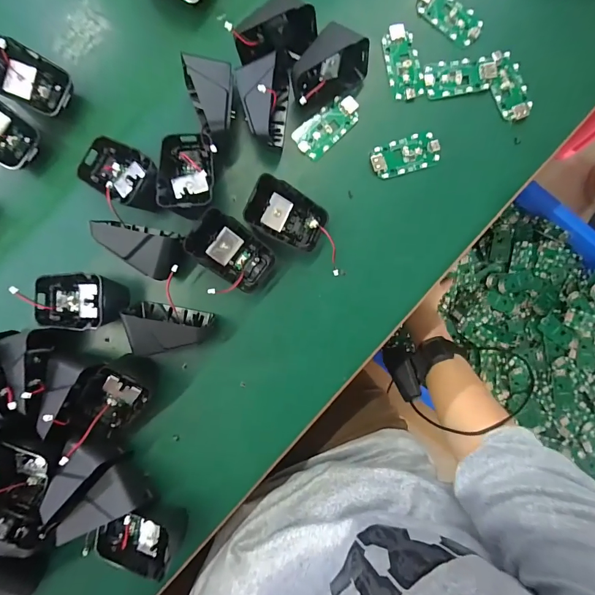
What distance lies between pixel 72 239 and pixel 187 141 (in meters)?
0.140

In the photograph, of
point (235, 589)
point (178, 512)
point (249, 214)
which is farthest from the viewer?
point (235, 589)

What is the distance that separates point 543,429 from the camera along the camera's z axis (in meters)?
0.546

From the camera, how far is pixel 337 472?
0.374 metres

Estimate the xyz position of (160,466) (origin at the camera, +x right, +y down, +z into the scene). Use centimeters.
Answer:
(-12.0, 15.0, 31.7)

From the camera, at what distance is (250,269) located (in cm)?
31.5

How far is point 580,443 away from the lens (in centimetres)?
53.5

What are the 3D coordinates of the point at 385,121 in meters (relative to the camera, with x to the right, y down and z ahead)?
(0.081, -0.161, 0.324)

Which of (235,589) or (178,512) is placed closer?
(178,512)

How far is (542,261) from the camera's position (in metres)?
0.600

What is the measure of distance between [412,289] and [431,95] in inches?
7.11

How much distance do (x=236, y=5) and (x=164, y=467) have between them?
0.429 metres

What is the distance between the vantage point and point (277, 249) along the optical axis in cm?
31.8

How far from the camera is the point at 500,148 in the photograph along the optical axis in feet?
1.066

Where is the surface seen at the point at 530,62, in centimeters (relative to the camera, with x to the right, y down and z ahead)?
(21.8, -21.9, 32.4)

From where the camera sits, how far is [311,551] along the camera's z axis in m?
0.316

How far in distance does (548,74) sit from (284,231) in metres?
0.290

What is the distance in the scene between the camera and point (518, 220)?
60.4cm

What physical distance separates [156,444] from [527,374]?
555mm

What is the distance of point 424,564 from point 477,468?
16.1cm

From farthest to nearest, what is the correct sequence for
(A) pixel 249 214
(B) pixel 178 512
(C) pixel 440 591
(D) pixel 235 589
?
(D) pixel 235 589, (B) pixel 178 512, (A) pixel 249 214, (C) pixel 440 591

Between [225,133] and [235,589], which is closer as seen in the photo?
[225,133]
